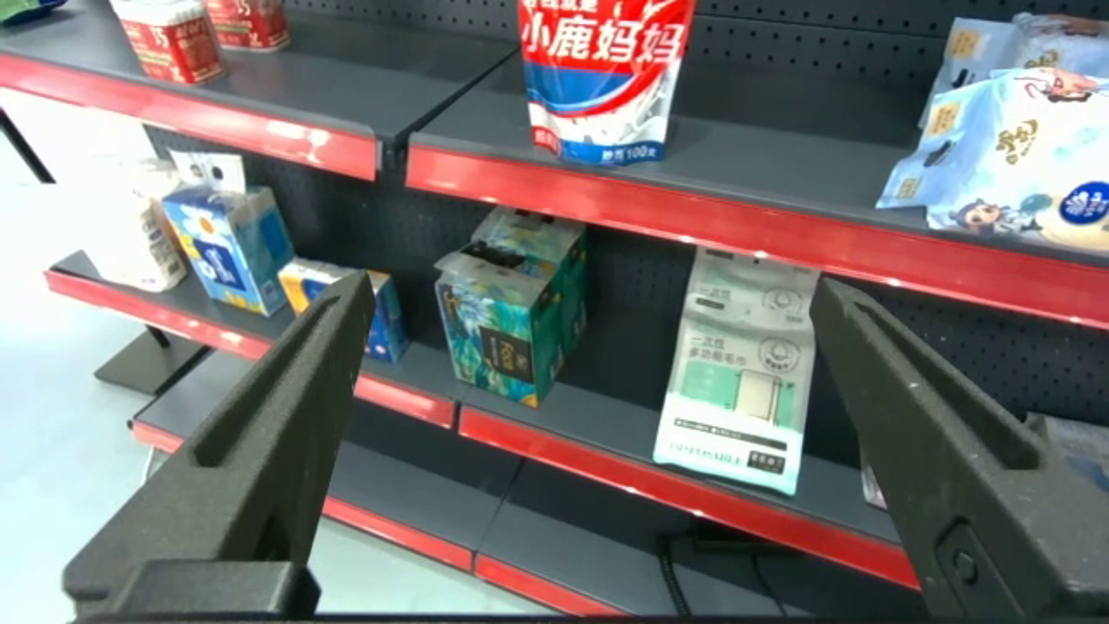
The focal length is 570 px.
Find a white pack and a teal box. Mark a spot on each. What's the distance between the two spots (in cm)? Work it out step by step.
White pack: at (737, 375), depth ≈ 70.5 cm
Teal box: at (505, 304), depth ≈ 65.3 cm
Offset in the image plane ≈ 29.6 cm
Depth offset = 70.5 − 65.3 = 5.2 cm
Distance = √(offset in the image plane² + depth offset²) = √(29.6² + 5.2²) = 30.1 cm
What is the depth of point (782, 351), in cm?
70.9
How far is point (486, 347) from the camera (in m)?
0.72
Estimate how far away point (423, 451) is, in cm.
108.4
